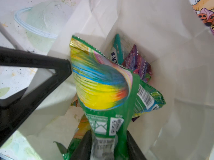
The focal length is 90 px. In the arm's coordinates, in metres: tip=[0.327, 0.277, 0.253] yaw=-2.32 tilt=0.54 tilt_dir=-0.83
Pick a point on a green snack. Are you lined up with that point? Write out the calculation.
Green snack: pixel (106, 96)
Where the gripper would land: (106, 135)
Gap right in the image ~ 0.000 m
Gap up in the image ~ 0.040 m
Image right, in the arm's axes = (cos(yaw), sin(yaw)) = (cos(-2.32), sin(-2.32)) = (-0.681, -0.732)
Image up, in the arm's axes = (-sin(yaw), cos(yaw)) = (0.732, -0.681)
Move = gap right * image right + gap up * image up = 0.000 * (-0.681, -0.732) + 0.040 * (0.732, -0.681) = (0.029, -0.027) m
Goal = tip + move = (0.327, 0.277) + (0.029, -0.027) = (0.356, 0.250) m
Length of the move = sqrt(0.029**2 + (-0.027)**2) = 0.040 m
Lined up (within 0.02 m)? 0.040 >= 0.02, so no
